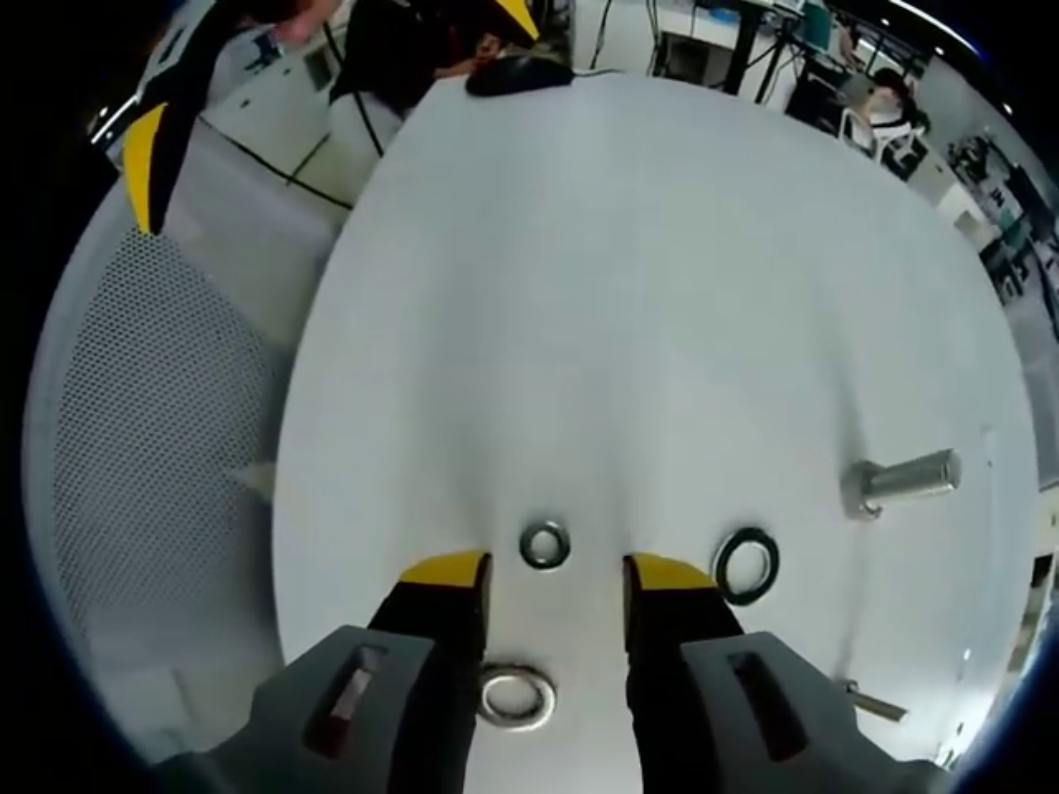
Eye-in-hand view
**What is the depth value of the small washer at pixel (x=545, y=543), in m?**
~0.124 meters

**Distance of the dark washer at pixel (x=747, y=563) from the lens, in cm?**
~11.7 centimeters

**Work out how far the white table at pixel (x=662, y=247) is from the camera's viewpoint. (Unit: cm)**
~16.8 centimeters

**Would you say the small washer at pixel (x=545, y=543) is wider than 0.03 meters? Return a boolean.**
false

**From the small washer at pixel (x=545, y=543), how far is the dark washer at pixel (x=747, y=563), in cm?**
~8.5 centimeters

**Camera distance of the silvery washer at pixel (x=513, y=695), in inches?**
~4.1 inches

